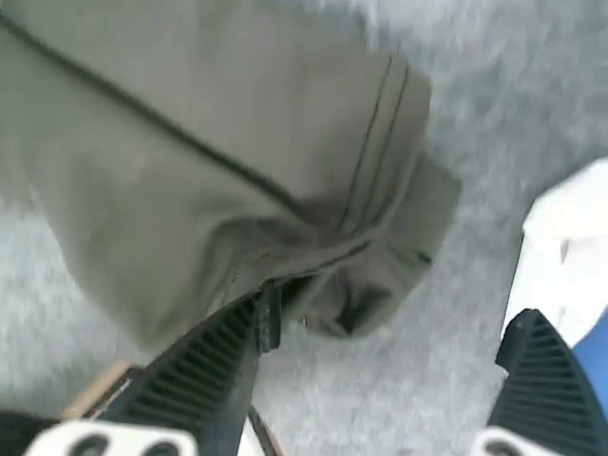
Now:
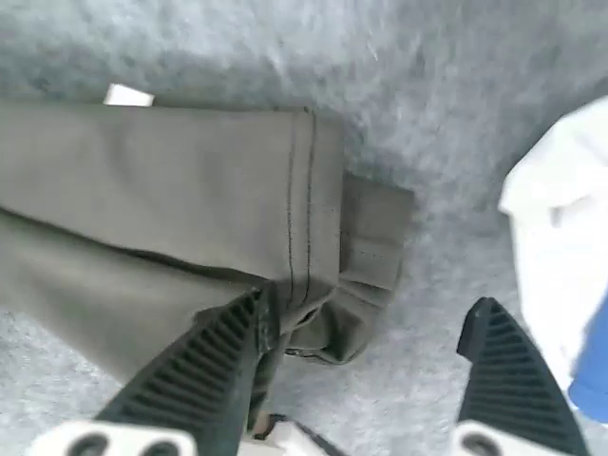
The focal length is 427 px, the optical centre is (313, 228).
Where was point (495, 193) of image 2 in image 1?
[517, 214]
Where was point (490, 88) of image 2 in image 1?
[546, 114]
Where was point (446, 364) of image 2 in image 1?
[415, 372]
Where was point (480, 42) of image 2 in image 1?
[551, 69]
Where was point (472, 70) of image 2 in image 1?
[537, 92]
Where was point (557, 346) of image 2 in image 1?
hidden
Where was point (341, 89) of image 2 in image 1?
[418, 69]
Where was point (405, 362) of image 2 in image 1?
[377, 360]
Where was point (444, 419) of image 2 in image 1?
[392, 429]
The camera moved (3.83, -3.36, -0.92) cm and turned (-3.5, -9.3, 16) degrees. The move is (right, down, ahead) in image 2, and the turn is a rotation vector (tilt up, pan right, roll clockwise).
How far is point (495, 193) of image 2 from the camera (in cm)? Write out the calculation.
Match in image 1: (517, 214)
Lens distortion: small
Without the rotation = (517, 214) rotated by (3.5, 9.3, -16) degrees = (594, 113)
Shift in x = 594 - 495 = 99 px
Pixels from centre = 594 - 313 = 281 px
Depth = (focal length * move right - pixels from centre * move ahead) / shift = (427 * 3.83 - 281 * (-0.92)) / 99 = (1635.41 - (-258.52)) / 99 = 1893.93 / 99 = 19.1 cm
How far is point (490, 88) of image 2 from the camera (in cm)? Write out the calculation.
Match in image 1: (546, 114)
Lens distortion: small
Without the rotation = (546, 114) rotated by (3.5, 9.3, -16) degrees = (600, -7)
Shift in x = 600 - 490 = 110 px
Pixels from centre = 600 - 313 = 287 px
Depth = (focal length * move right - pixels from centre * move ahead) / shift = (427 * 3.83 - 287 * (-0.92)) / 110 = (1635.41 - (-264.04)) / 110 = 1899.45 / 110 = 17.3 cm
